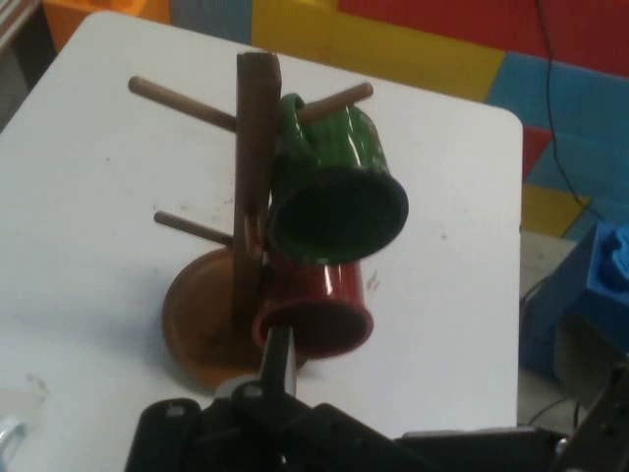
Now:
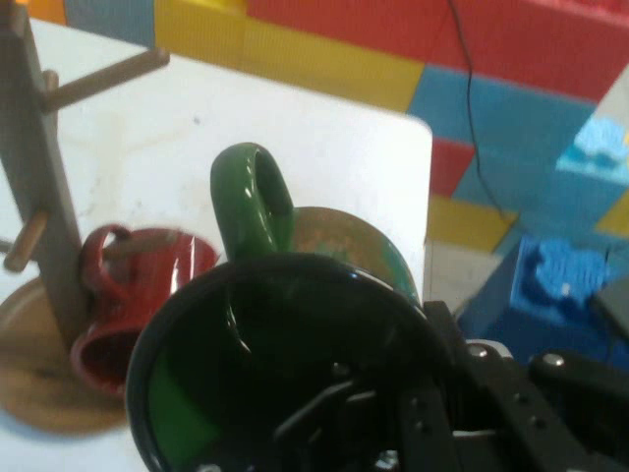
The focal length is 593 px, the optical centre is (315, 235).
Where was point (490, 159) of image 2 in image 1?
[566, 144]
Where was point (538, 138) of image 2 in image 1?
[615, 123]
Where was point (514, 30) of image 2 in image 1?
[596, 22]
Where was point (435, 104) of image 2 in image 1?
[515, 92]
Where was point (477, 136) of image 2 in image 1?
[554, 121]
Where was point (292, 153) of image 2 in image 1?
[394, 145]
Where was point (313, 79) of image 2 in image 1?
[396, 69]
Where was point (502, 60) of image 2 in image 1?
[583, 50]
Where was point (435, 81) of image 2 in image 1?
[516, 69]
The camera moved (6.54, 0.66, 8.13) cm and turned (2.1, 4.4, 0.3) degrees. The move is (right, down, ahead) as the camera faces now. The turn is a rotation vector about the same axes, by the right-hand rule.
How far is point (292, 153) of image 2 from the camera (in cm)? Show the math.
Match in image 1: (394, 145)
Lens distortion: small
Corrected for the turn = (394, 145) rotated by (-2.1, -4.4, -0.3) degrees = (347, 167)
Shift in x = 347 - 292 = 55 px
Pixels from centre = 347 - 315 = 32 px
Depth = (focal length × move right - pixels from centre × move ahead) / shift = (593 × 6.54 - 32 × 8.13) / 55 = (3878.22 - 260.16) / 55 = 3618.06 / 55 = 65.8 cm
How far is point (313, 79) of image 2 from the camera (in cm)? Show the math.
Match in image 1: (396, 69)
Lens distortion: small
Corrected for the turn = (396, 69) rotated by (-2.1, -4.4, -0.3) degrees = (349, 93)
Shift in x = 349 - 313 = 36 px
Pixels from centre = 349 - 315 = 34 px
Depth = (focal length × move right - pixels from centre × move ahead) / shift = (593 × 6.54 - 34 × 8.13) / 36 = (3878.22 - 276.42) / 36 = 3601.8 / 36 = 100.1 cm
